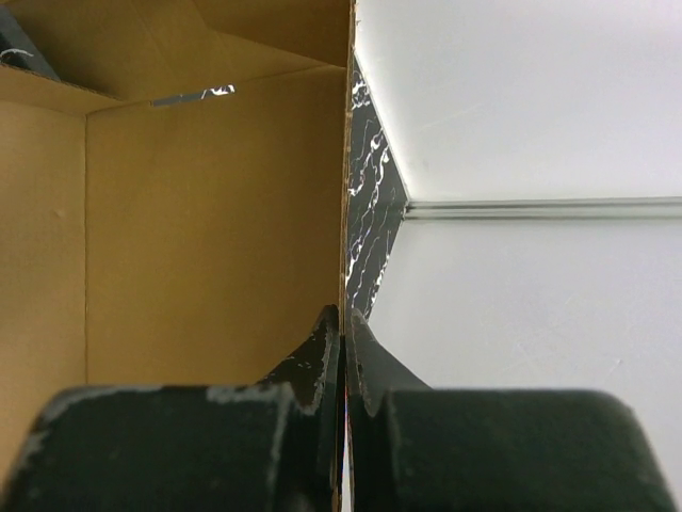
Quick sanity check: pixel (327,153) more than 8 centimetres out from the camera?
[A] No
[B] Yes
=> [B] Yes
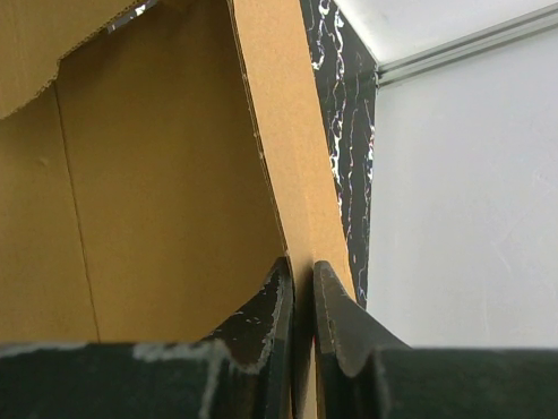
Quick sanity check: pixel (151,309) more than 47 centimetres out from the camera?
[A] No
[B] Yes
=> [A] No
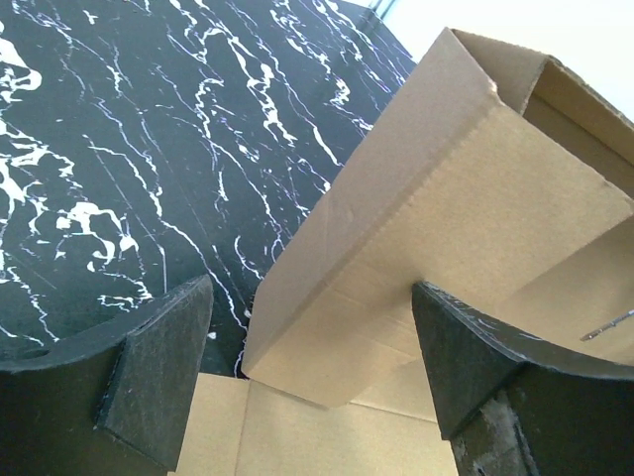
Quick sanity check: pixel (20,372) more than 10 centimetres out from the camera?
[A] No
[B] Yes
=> [A] No
